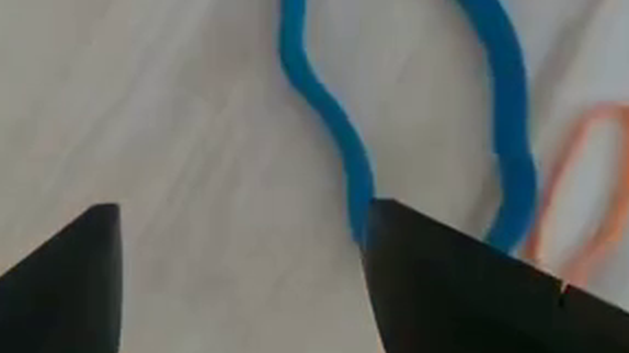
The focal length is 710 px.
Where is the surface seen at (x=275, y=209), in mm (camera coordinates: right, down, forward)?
(-13, 10, 228)

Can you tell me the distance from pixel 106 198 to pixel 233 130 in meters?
0.04

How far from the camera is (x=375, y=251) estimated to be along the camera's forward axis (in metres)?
0.11

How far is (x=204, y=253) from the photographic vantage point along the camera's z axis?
21.9 cm

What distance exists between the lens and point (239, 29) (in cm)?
22.3

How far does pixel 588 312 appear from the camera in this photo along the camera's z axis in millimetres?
76

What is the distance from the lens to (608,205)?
27.7cm

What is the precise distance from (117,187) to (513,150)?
0.14 meters

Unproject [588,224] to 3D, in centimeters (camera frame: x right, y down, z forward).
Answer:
(9.3, 1.6, 27.4)

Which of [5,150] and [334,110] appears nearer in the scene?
[5,150]

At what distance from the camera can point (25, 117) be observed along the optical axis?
0.646 ft

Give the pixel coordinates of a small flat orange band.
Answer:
(592, 176)

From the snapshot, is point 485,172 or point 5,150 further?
point 485,172

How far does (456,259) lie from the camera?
8.9 centimetres

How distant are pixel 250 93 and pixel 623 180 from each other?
0.14 meters

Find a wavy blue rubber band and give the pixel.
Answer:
(413,49)

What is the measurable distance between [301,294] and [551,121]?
0.11 m

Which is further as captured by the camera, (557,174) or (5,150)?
(557,174)

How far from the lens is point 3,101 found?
0.19m
